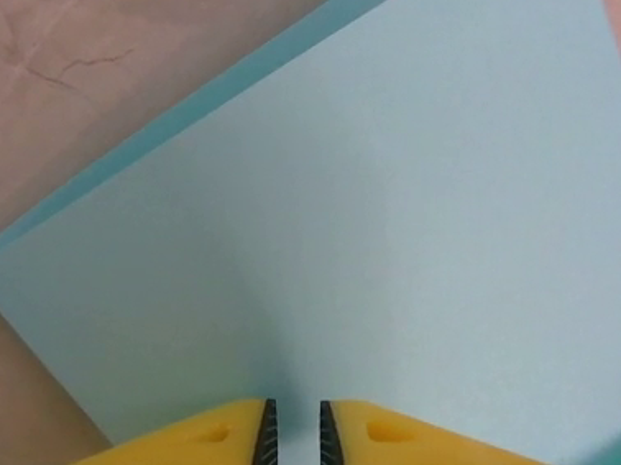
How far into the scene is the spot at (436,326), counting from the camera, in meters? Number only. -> 0.117
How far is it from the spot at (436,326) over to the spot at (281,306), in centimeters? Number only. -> 3.2
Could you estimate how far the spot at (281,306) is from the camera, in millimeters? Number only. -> 101
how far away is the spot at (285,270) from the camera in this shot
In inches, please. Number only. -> 3.9
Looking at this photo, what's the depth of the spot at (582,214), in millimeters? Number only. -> 130
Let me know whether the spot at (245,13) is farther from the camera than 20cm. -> Nope
